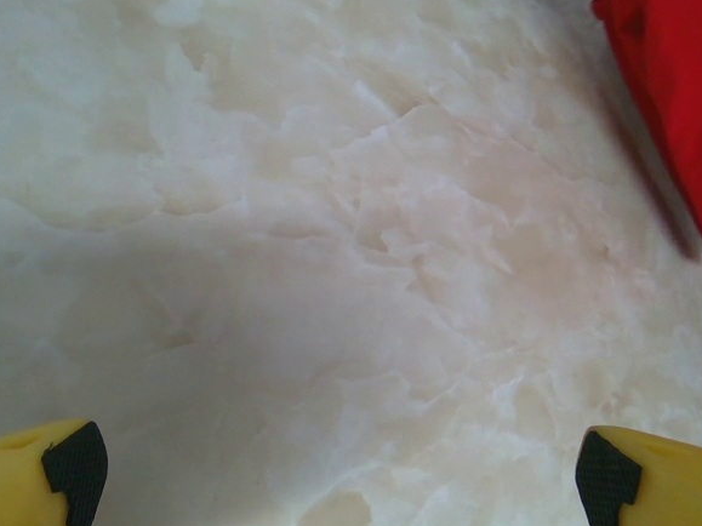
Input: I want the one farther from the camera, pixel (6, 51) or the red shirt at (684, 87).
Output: That's the red shirt at (684, 87).
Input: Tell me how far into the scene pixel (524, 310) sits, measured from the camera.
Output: The depth is 22.0 cm.
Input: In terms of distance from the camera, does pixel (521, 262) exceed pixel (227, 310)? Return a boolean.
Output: true
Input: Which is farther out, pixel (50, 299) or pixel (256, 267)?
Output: Pixel (256, 267) is farther.
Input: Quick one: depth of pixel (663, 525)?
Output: Maybe 7.1 cm.
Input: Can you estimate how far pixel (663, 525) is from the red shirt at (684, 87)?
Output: I'd say 28.4 cm.
